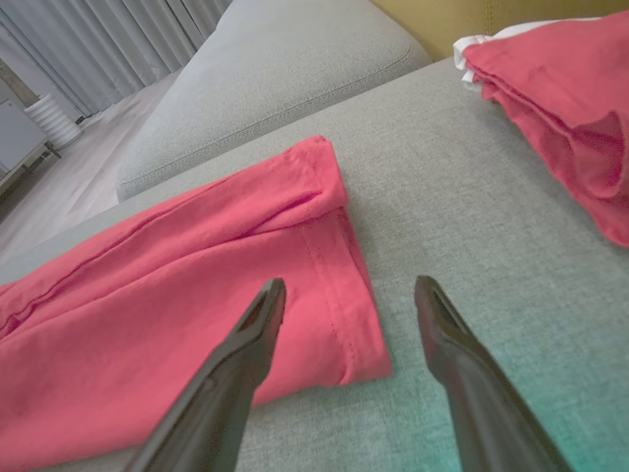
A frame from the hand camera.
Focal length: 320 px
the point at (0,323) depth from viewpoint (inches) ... 7.4
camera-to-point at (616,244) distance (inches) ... 4.3
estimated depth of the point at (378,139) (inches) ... 8.8
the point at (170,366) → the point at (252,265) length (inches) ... 2.2
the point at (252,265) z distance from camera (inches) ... 5.9
